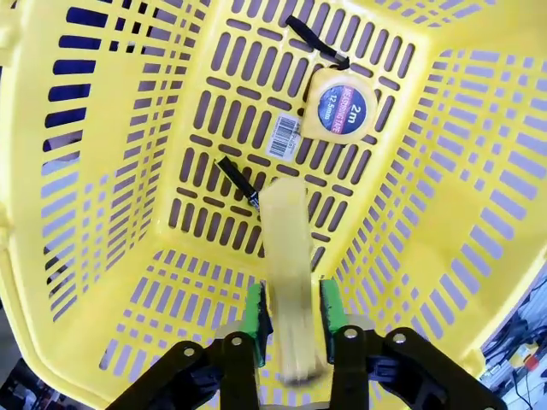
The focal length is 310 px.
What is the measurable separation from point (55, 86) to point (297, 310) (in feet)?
0.513

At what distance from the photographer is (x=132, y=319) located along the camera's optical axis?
0.224 m

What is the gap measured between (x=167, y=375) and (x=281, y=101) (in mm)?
230

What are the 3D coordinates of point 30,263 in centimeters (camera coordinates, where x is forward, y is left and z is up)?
(12.6, 13.2, -2.3)

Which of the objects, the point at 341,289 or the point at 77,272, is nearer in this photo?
the point at 77,272

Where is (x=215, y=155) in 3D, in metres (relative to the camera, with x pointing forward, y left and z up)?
(0.275, 0.056, 0.058)

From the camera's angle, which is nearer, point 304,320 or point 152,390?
point 152,390

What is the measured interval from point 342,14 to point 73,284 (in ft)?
0.978

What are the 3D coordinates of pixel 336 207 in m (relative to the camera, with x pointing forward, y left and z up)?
(0.297, -0.058, 0.011)

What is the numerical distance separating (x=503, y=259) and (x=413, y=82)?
182mm

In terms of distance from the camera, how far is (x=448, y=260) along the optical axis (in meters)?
0.171

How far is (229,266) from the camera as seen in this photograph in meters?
0.315

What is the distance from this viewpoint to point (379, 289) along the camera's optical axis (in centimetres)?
23.5

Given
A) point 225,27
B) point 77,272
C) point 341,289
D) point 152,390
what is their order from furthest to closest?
point 341,289
point 225,27
point 77,272
point 152,390

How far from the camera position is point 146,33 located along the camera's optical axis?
0.149 meters

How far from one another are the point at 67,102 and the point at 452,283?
0.754 ft

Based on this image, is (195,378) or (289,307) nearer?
(195,378)

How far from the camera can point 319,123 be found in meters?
0.239

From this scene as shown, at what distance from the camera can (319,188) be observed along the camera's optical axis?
11.31 inches

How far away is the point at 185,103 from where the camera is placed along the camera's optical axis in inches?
9.87

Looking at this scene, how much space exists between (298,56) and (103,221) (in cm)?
20.2

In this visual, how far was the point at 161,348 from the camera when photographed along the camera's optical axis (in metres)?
0.215

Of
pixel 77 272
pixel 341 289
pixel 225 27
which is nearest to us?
pixel 77 272
